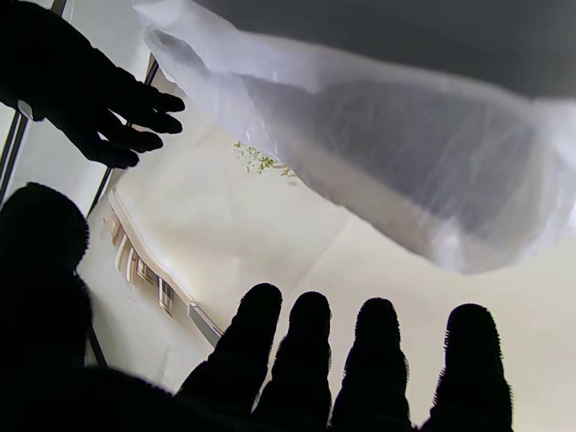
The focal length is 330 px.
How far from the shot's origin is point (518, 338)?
0.384 metres

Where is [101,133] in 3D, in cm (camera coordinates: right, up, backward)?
(-19.7, 8.7, -32.6)

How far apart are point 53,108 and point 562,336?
1.834 ft

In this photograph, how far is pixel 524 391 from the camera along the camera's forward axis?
376mm

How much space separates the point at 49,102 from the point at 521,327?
540 millimetres

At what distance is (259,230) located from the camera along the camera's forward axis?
0.587 metres

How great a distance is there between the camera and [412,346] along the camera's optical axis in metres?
0.443

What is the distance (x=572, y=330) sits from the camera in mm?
361

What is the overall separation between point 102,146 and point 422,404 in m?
0.489

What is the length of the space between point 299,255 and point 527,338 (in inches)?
11.74

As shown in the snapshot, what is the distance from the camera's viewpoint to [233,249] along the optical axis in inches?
24.22

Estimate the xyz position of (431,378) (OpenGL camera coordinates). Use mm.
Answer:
(179, -206, -431)

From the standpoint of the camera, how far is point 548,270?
0.377 meters

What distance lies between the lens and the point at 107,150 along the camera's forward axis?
12.63 inches

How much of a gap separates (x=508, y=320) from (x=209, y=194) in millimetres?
515

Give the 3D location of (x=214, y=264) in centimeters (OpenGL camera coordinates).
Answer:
(-14.7, -9.7, -63.9)

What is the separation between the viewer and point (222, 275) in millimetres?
624
